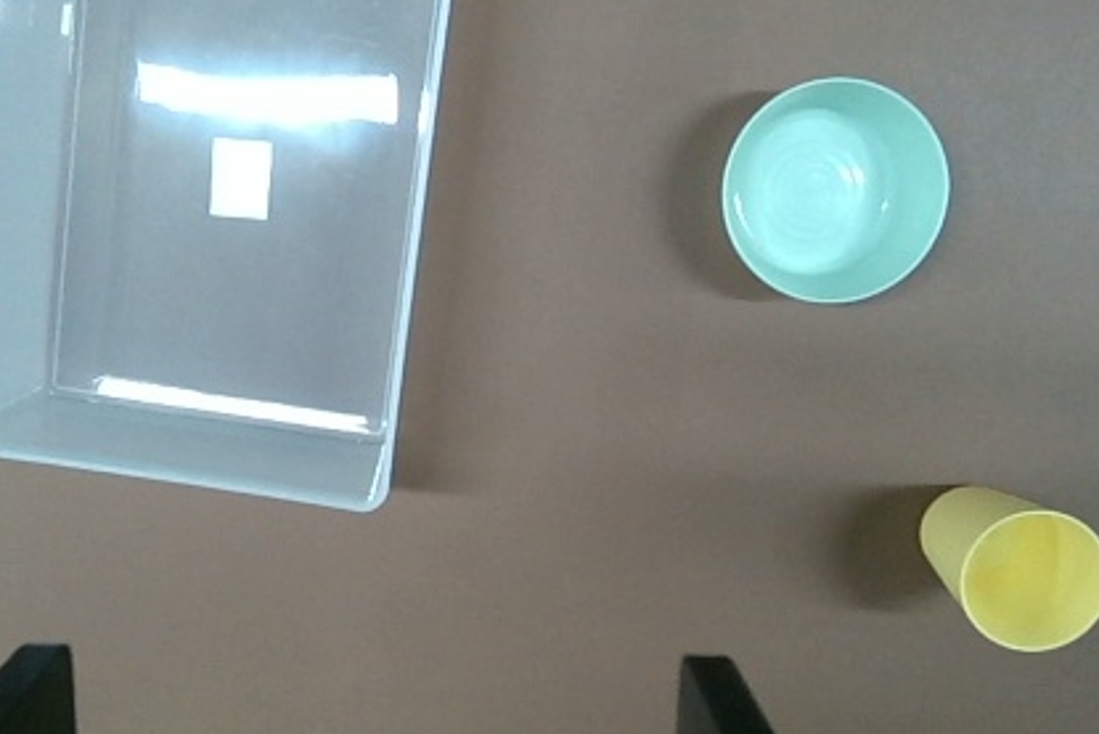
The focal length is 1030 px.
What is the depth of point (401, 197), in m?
0.610
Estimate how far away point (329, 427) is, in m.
0.630
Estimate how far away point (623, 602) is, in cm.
63.1
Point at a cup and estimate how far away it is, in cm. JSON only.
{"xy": [1026, 571], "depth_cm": 58.5}
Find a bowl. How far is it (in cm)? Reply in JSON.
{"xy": [838, 181], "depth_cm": 58.8}
